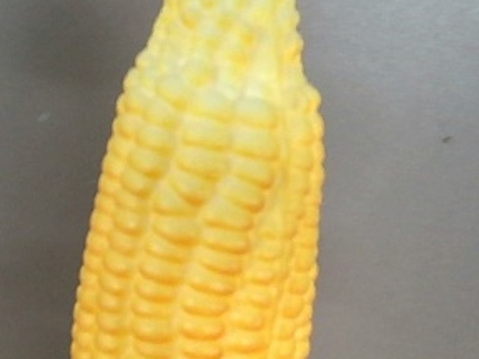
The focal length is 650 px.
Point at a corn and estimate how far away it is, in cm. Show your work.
Location: (192, 331)
Edges: (90, 232), (316, 249)
Size in the image = √((316 - 90)² + (249 - 232)²) = 227 px
Actual size ≈ 4.2 cm
Distance = focal length × actual size / size in the image = 650 × 4.2 / 227 = 12.0 cm
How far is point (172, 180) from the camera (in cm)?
11.0
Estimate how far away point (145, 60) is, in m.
0.115
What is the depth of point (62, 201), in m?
0.261
